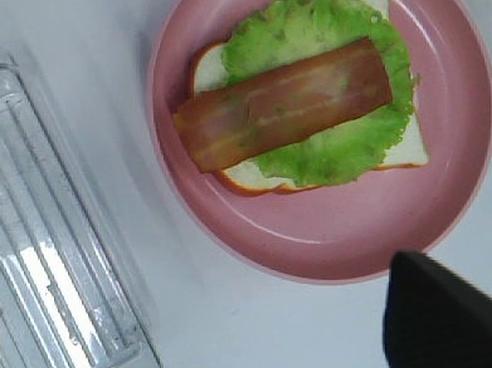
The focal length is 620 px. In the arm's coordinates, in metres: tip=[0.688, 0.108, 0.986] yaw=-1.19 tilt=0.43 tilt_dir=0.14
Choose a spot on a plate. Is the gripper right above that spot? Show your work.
Plate: pixel (332, 232)
Where the gripper would land: (133, 211)
Error right in the picture ≈ 0.121 m
Error up in the picture ≈ -0.012 m
Picture right, in the arm's axes = (cos(yaw), sin(yaw)) = (cos(-1.19), sin(-1.19)) = (0.372, -0.928)
Picture up, in the arm's axes = (-sin(yaw), cos(yaw)) = (0.928, 0.372)
Move = error right · picture right + error up · picture up = 0.121 · (0.372, -0.928) + (-0.012) · (0.928, 0.372) = (0.034, -0.117) m
Target = tip + move = (0.688, 0.108) + (0.034, -0.117) = (0.722, -0.009) m
Length of the move = √(0.034² + (-0.117)²) = 0.122 m
Lined up (within 0.02 m)? 0.122 ≥ 0.02, so no
